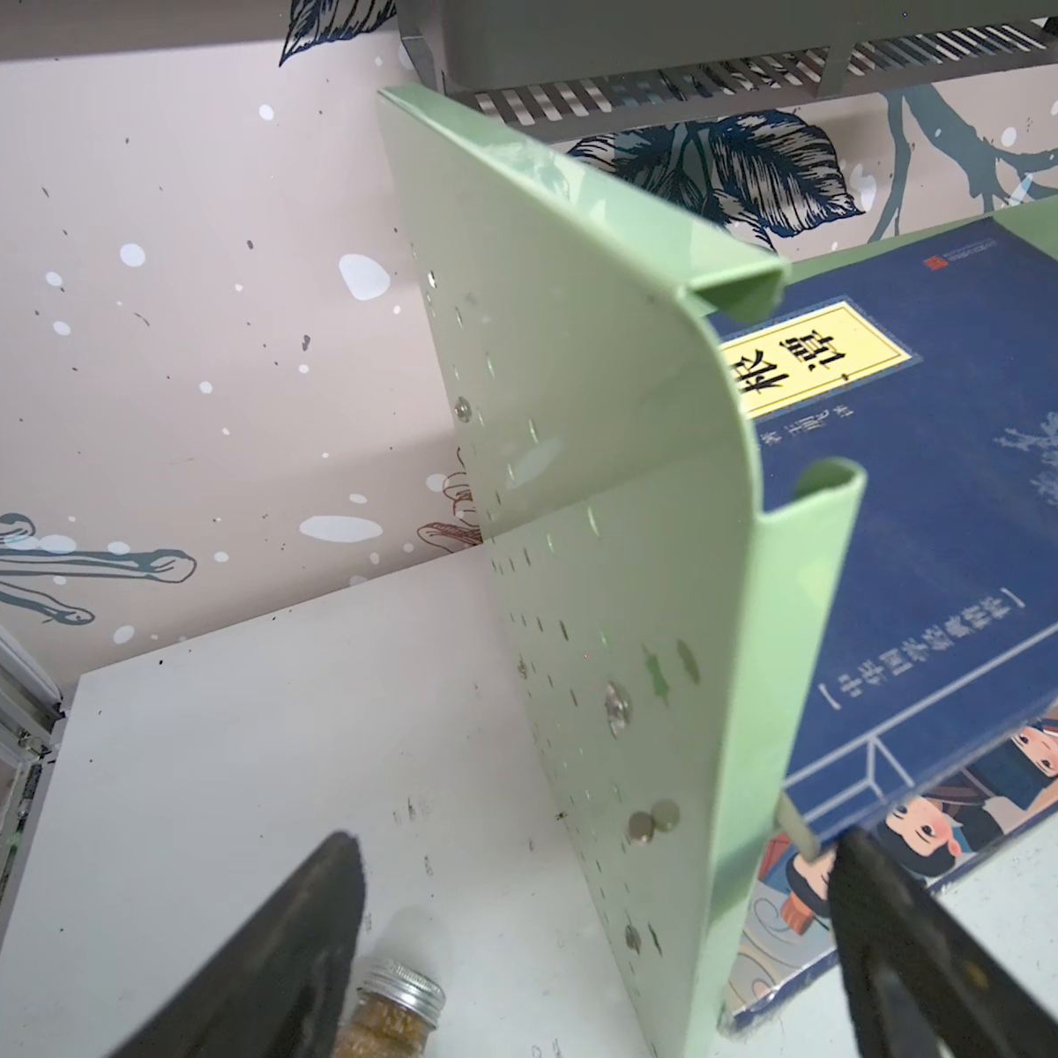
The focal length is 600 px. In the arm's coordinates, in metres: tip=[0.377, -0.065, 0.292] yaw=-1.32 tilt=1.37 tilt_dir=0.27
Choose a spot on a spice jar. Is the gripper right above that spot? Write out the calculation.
Spice jar: pixel (393, 1023)
Going straight down, the gripper lands: below the picture
Error right in the picture ≈ -0.109 m
Error up in the picture ≈ 0.039 m
Picture right, in the arm's axes = (cos(yaw), sin(yaw)) = (cos(-1.32), sin(-1.32)) = (0.248, -0.969)
Picture up, in the arm's axes = (-sin(yaw), cos(yaw)) = (0.969, 0.248)
Move = error right · picture right + error up · picture up = -0.109 · (0.248, -0.969) + 0.039 · (0.969, 0.248) = (0.011, 0.115) m
New position = tip + move = (0.377, -0.065) + (0.011, 0.115) = (0.388, 0.050) m
Distance to move = √(0.011² + 0.115²) = 0.116 m
Lined up (within 0.02 m)? 0.116 ≥ 0.02, so no
